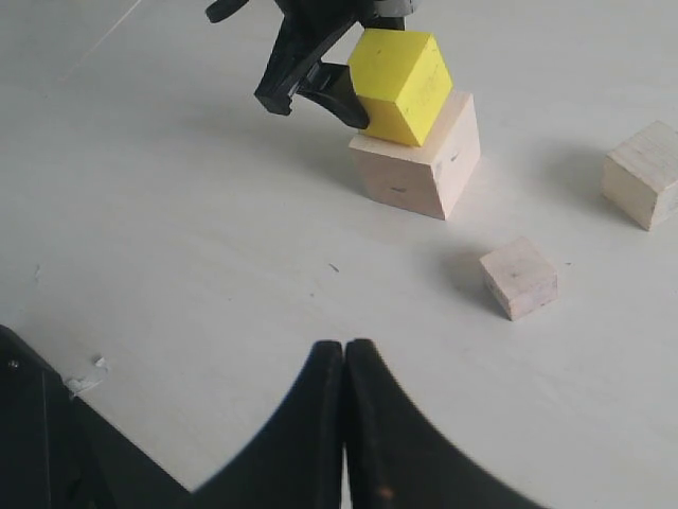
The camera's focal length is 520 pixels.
Question: If I'm facing the camera, should I look to my left or right of the smallest cube located at (x=521, y=278) to find the yellow cube located at (x=400, y=79)?
Answer: Right.

Question: If the smallest cube located at (x=521, y=278) were nudged slightly rightward in the image, would it get farther sideways from the small cube located at (x=641, y=169)?
Answer: No.

Question: Suppose the picture is spun 180°: on which side of the small cube located at (x=641, y=169) does the yellow cube located at (x=400, y=79) land, left or right?
Answer: Right.

Question: If the items were numbered upward starting from the bottom of the picture, which of the smallest cube located at (x=521, y=278) or the small cube located at (x=641, y=169) gets the larger number?
Answer: The small cube.

